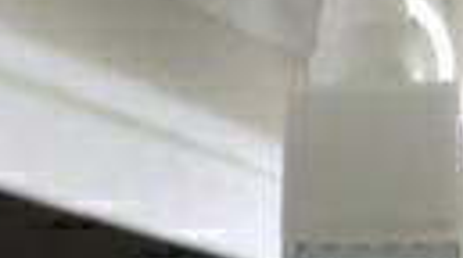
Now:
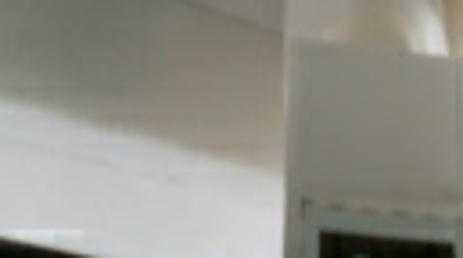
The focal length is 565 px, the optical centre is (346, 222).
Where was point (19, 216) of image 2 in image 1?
[199, 221]
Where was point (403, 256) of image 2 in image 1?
moved
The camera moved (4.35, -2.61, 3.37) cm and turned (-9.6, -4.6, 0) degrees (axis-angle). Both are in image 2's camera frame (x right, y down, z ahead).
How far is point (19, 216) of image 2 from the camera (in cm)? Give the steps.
Same point in image 1: (199, 221)
Lens distortion: small
Corrected for the turn = (199, 221) rotated by (9.6, 4.6, 0) degrees = (245, 126)
Shift in x = 245 − 19 = 226 px
Pixels from centre = 245 − 346 = -101 px
Depth = (focal length × move right − pixels from centre × move ahead) ÷ shift = (565 × 4.35 − (-101) × 3.37) ÷ 226 = (2457.75 − (-340.37)) ÷ 226 = 2798.12 ÷ 226 = 12.4 cm
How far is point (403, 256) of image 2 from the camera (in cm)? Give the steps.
Same point in image 1: it moved, so can't triangulate
Estimated depth ≈ 8.0 cm
